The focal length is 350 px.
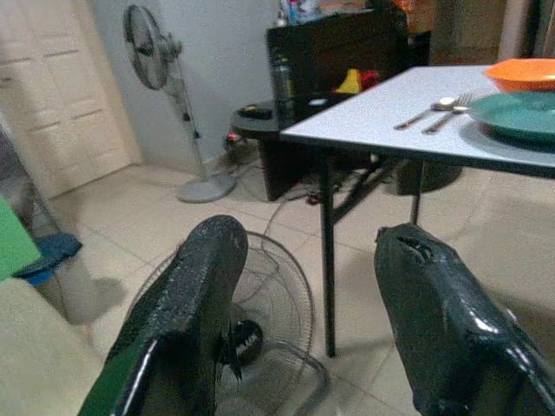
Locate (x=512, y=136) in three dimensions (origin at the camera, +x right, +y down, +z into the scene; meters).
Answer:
(0.343, -0.106, 0.525)

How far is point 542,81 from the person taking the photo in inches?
23.44

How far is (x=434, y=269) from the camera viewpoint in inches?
2.81

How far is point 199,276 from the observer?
0.069 metres

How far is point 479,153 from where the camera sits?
20.12 inches

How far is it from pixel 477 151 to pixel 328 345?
2.353 ft

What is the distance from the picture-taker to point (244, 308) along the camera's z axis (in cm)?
84.0

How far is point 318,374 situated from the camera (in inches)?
39.27

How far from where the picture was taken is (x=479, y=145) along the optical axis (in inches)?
21.04

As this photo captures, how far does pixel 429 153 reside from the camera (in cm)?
54.6

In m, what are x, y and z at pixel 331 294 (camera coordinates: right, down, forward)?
(0.130, 0.225, 0.922)

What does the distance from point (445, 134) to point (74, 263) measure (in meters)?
1.190

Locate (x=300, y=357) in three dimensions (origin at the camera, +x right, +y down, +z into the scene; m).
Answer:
(0.051, 0.411, 0.970)

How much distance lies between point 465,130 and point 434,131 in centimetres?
4.8

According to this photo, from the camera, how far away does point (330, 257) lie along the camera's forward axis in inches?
33.93

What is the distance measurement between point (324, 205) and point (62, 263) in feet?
2.961

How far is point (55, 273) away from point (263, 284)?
723 mm
